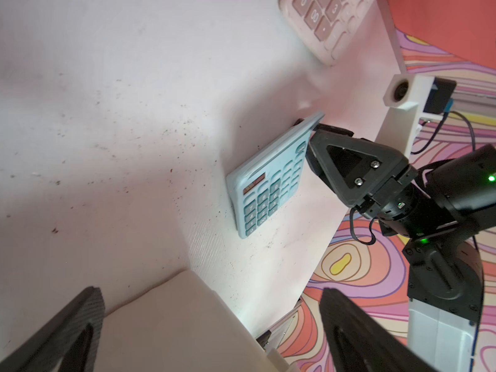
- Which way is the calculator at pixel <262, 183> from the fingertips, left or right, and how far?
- Right 4.4 cm
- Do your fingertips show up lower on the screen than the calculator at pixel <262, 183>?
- Yes
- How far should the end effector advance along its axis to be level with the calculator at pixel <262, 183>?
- 14.5 cm
